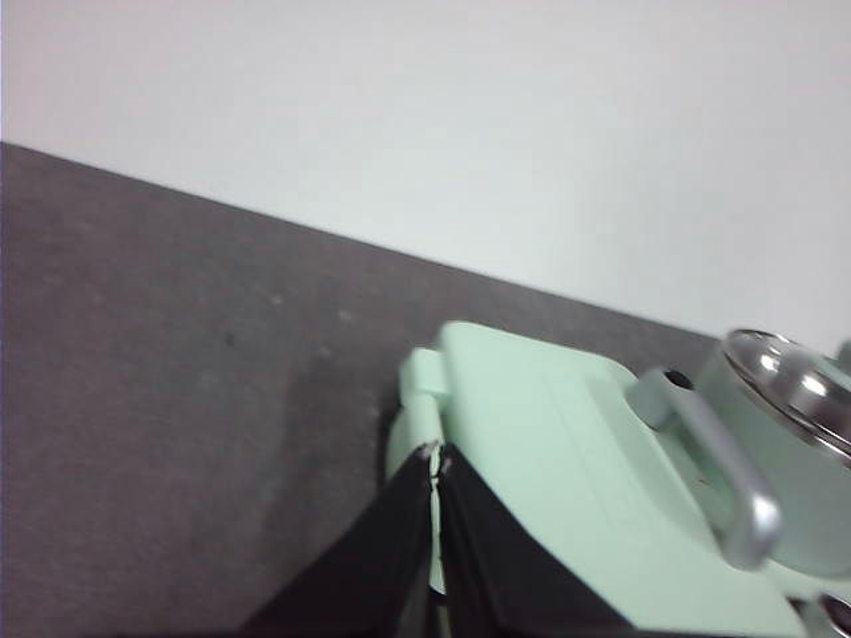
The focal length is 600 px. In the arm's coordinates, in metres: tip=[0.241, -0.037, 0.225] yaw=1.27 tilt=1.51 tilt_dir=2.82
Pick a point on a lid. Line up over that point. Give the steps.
Lid: at (802, 384)
Going straight down, the gripper lands: below the image
Offset right in the image ≈ 0.290 m
Offset up in the image ≈ 0.273 m
Image right, in the arm's axes = (cos(yaw), sin(yaw)) = (cos(1.27), sin(1.27)) = (0.296, 0.955)
Image up, in the arm's axes = (-sin(yaw), cos(yaw)) = (-0.955, 0.296)
Move = offset right × image right + offset up × image up = 0.290 × (0.296, 0.955) + 0.273 × (-0.955, 0.296) = (-0.175, 0.358) m
Goal = tip + move = (0.241, -0.037) + (-0.175, 0.358) = (0.066, 0.321) m
Length of the move = √((-0.175)² + 0.358²) = 0.398 m
Lined up to begin with (within 0.02 m)? 0.398 ≥ 0.02, so no
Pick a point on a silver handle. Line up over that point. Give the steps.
Silver handle: at (660, 395)
Going straight down, the gripper lands: below the image
Offset right in the image ≈ 0.178 m
Offset up in the image ≈ 0.237 m
Image right, in the arm's axes = (cos(yaw), sin(yaw)) = (cos(1.27), sin(1.27)) = (0.296, 0.955)
Image up, in the arm's axes = (-sin(yaw), cos(yaw)) = (-0.955, 0.296)
Move = offset right × image right + offset up × image up = 0.178 × (0.296, 0.955) + 0.237 × (-0.955, 0.296) = (-0.174, 0.240) m
Goal = tip + move = (0.241, -0.037) + (-0.174, 0.240) = (0.067, 0.203) m
Length of the move = √((-0.174)² + 0.240²) = 0.296 m
Lined up to begin with (within 0.02 m)? 0.296 ≥ 0.02, so no
